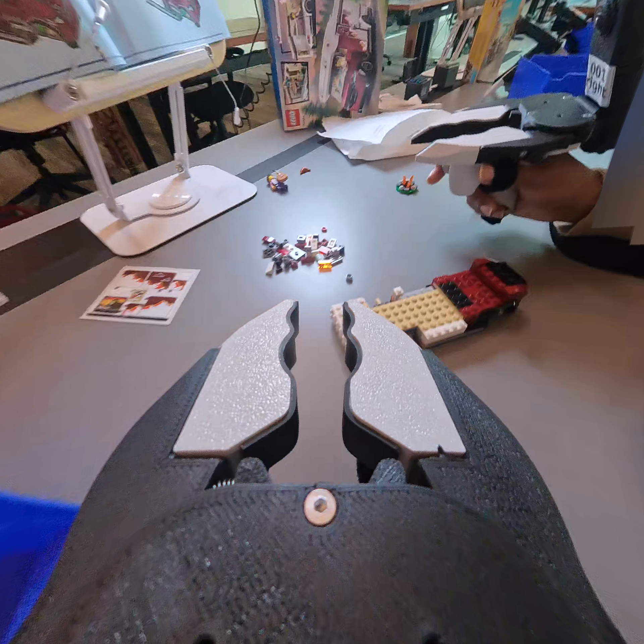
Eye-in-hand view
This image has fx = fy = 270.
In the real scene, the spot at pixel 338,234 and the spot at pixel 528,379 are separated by 26 cm, point to point.
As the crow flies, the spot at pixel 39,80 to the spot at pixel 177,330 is 22 cm.
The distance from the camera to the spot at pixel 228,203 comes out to 41 cm.
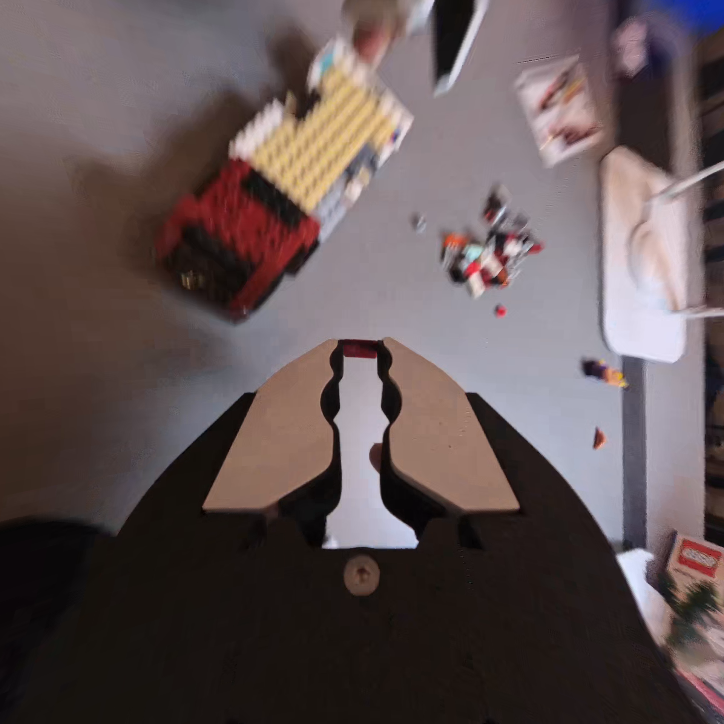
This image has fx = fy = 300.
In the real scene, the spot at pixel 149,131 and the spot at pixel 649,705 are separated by 25 cm, point to point.
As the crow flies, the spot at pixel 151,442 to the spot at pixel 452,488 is 15 cm.
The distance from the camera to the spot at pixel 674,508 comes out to 37 cm.
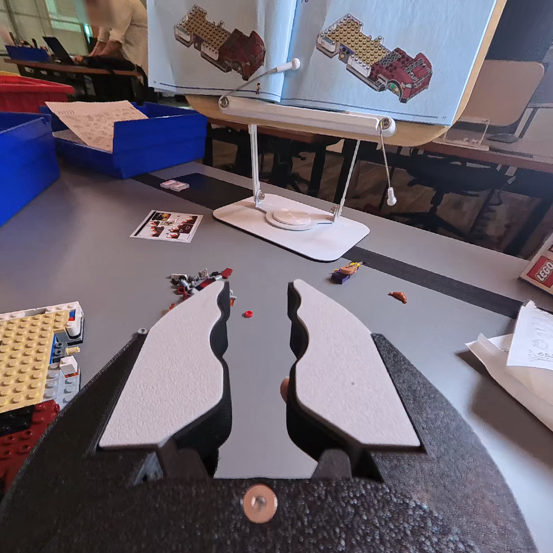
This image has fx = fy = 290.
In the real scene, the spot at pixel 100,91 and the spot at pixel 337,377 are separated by 404 cm, point to point.
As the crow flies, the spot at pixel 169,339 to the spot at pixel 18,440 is 14 cm.
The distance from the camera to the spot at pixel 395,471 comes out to 6 cm.
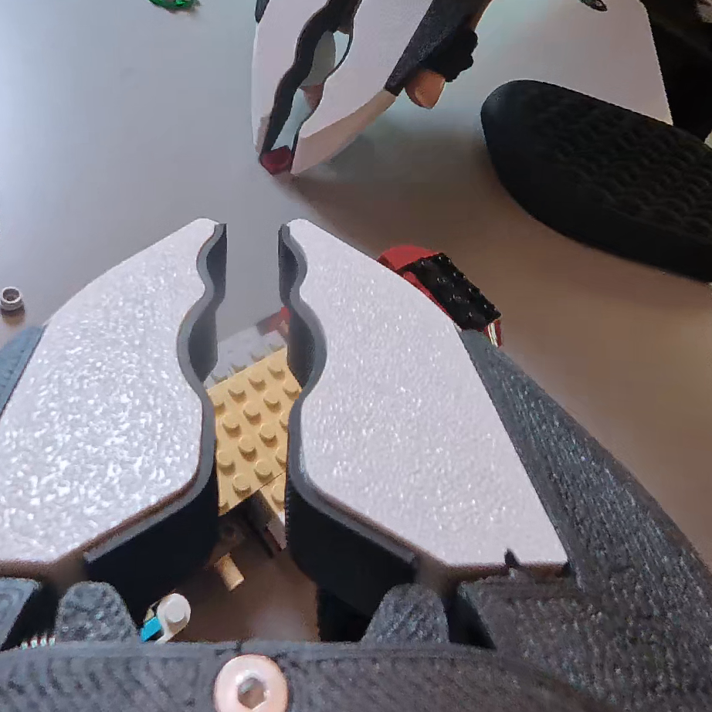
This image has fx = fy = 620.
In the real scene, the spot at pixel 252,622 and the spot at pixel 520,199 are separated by 25 cm, point to point.
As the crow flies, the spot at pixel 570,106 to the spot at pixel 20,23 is 31 cm.
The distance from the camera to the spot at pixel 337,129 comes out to 25 cm.
